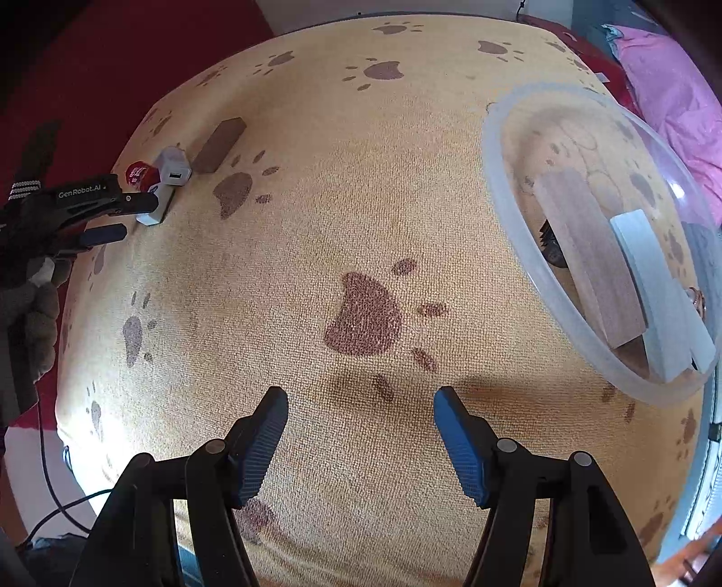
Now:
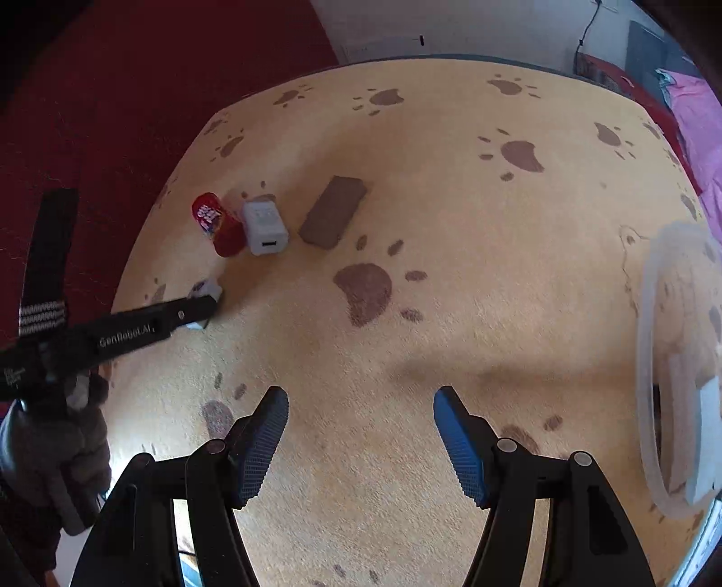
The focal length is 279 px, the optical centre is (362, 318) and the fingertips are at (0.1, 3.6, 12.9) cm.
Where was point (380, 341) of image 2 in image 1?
[239, 224]
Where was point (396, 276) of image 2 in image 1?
[256, 175]
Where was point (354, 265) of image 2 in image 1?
[228, 177]
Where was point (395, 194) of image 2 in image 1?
[268, 122]
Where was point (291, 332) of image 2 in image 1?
[181, 239]
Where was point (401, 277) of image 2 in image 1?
[259, 175]
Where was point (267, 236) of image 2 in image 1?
[174, 170]
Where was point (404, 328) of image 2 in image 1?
[257, 210]
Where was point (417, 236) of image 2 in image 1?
[277, 144]
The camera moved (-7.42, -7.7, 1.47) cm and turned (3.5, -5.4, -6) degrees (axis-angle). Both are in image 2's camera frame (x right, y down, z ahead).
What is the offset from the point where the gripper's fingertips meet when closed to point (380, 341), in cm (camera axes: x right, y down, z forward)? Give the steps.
In image 1: (239, 224)
Lens distortion: too large to triangulate
Depth ≈ 17.1 cm
Right of the camera = (x - centre x) * depth / focal length = (380 - 362) * 17.1 / 279 = 1.1 cm
Down from the camera = (y - centre y) * depth / focal length = (341 - 318) * 17.1 / 279 = 1.4 cm
Offset = (right, down, depth) - fingertips = (1.1, 1.4, 17.1) - (0.1, 3.6, 12.9) = (1.0, -2.2, 4.2) cm
If I closed now, would that point be between the fingertips? no
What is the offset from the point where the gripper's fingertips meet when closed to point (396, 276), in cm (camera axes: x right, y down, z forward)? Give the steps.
In image 1: (256, 175)
Lens distortion: too large to triangulate
Depth ≈ 18.0 cm
Right of the camera = (x - centre x) * depth / focal length = (396 - 362) * 18.0 / 279 = 2.2 cm
Down from the camera = (y - centre y) * depth / focal length = (276 - 318) * 18.0 / 279 = -2.7 cm
Offset = (right, down, depth) - fingertips = (2.2, -2.7, 18.0) - (0.1, 3.6, 12.9) = (2.1, -6.3, 5.1) cm
If I closed now, would that point be between the fingertips? no
